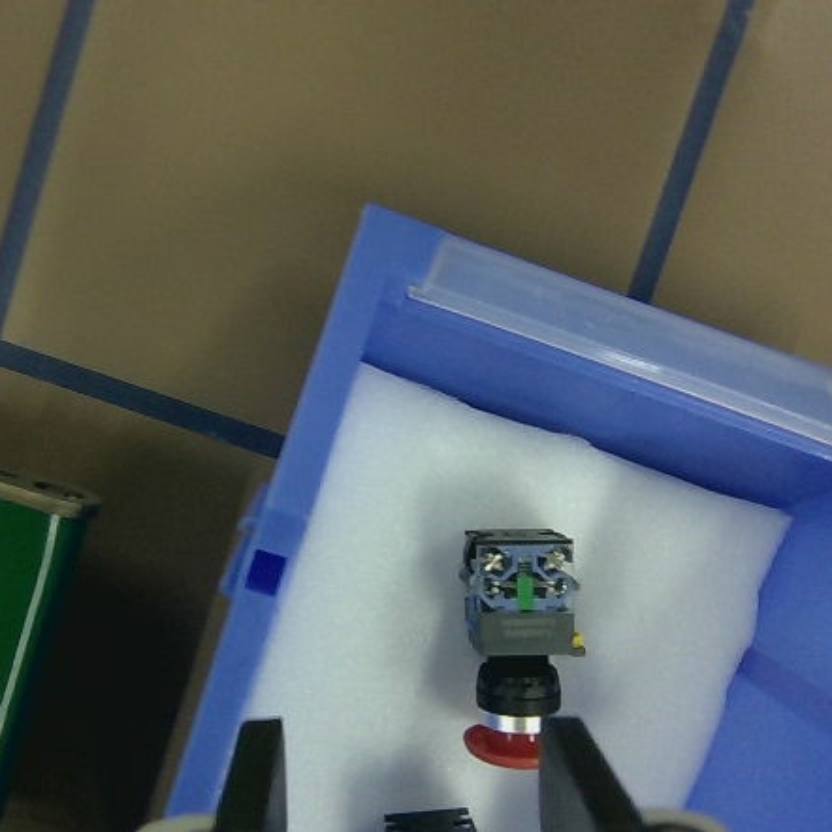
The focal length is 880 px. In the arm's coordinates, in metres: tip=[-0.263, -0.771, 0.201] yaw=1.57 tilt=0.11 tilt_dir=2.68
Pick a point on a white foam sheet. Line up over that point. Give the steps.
White foam sheet: at (369, 663)
Where the gripper would land: (359, 599)
Gap right in the image ≈ 0.004 m
Gap up in the image ≈ -0.024 m
Image right, in the arm's axes = (cos(yaw), sin(yaw)) = (cos(1.57), sin(1.57)) = (0.001, 1.000)
Image up, in the arm's axes = (-sin(yaw), cos(yaw)) = (-1.000, 0.001)
Move = gap right × image right + gap up × image up = 0.004 × (0.001, 1.000) + (-0.024) × (-1.000, 0.001) = (0.024, 0.004) m
Goal = tip + move = (-0.263, -0.771) + (0.024, 0.004) = (-0.239, -0.767) m
Distance to move = √(0.024² + 0.004²) = 0.024 m
Lined up before moving (within 0.02 m)? 0.024 ≥ 0.02, so no
